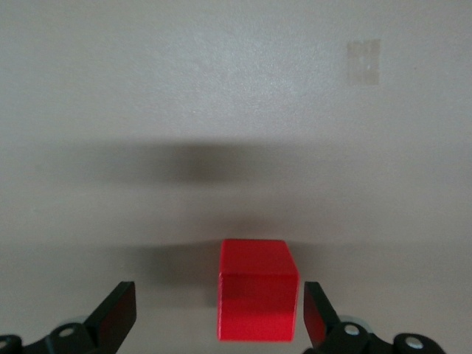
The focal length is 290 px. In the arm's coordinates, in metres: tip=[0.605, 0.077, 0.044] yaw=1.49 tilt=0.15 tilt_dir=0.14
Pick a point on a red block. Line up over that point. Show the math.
Red block: pixel (259, 278)
Where the gripper would land: (220, 283)
Error right in the image ≈ 0.023 m
Error up in the image ≈ 0.002 m
Image right, in the arm's axes = (cos(yaw), sin(yaw)) = (cos(1.49), sin(1.49)) = (0.081, 0.997)
Image up, in the arm's axes = (-sin(yaw), cos(yaw)) = (-0.997, 0.081)
Move = error right * image right + error up * image up = 0.023 * (0.081, 0.997) + 0.002 * (-0.997, 0.081) = (0.000, 0.023) m
Goal = tip + move = (0.605, 0.077) + (0.000, 0.023) = (0.605, 0.100) m
Length of the move = sqrt(0.000^2 + 0.023^2) = 0.023 m
Lined up to begin with (within 0.02 m)? 0.023 >= 0.02, so no
